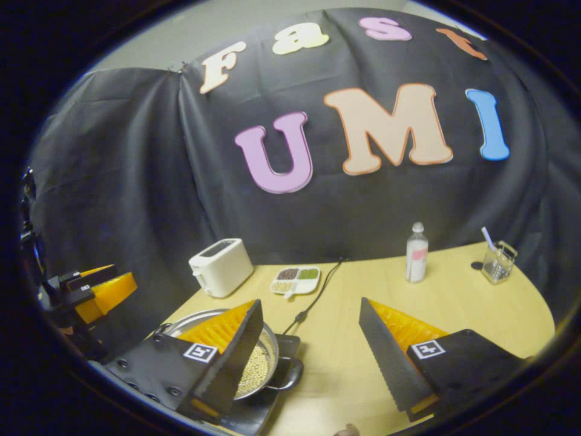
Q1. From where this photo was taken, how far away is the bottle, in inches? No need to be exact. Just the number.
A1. 17

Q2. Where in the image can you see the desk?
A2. column 436, row 303

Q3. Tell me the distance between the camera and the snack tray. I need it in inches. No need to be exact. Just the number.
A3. 23

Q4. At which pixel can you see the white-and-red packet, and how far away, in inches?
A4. No white-and-red packet in this image.

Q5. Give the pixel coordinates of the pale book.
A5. Not in view.

